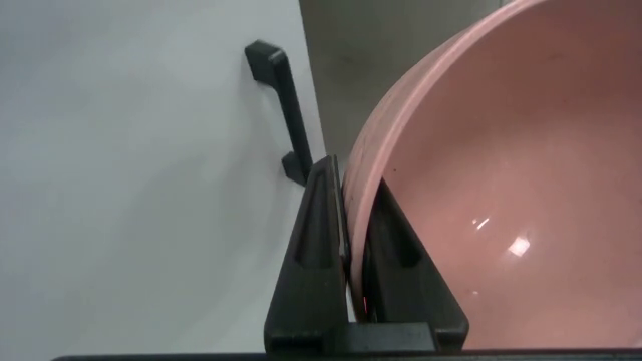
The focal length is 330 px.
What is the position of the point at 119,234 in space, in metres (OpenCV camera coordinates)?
(-0.094, 0.024, 0.156)

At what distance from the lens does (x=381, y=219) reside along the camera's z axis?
8.8 centimetres

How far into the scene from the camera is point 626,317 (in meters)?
0.133

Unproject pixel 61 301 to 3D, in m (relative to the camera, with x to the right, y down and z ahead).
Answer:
(-0.117, 0.054, 0.149)

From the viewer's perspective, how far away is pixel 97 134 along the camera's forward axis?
12.8 cm

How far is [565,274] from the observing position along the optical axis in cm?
14.3

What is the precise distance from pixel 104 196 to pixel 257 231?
0.114 meters

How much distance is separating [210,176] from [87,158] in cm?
6.1

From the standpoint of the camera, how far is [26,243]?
127mm

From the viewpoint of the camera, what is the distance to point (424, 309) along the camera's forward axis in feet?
0.214

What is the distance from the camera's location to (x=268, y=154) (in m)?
0.210

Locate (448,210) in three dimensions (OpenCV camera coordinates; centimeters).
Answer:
(5.7, 1.1, 14.2)

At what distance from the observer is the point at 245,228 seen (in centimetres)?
22.7

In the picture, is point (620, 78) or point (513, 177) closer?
point (620, 78)

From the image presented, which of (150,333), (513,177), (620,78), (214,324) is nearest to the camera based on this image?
(620,78)

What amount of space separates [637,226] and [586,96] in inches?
2.33

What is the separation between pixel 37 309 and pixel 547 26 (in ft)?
0.732

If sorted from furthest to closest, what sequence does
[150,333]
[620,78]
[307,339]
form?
[150,333]
[620,78]
[307,339]

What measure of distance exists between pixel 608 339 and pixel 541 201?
0.061 metres

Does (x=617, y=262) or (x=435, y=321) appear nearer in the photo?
(x=435, y=321)

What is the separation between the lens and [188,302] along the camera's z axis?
0.218 metres

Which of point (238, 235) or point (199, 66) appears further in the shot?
point (238, 235)

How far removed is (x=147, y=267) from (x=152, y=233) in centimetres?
2.2
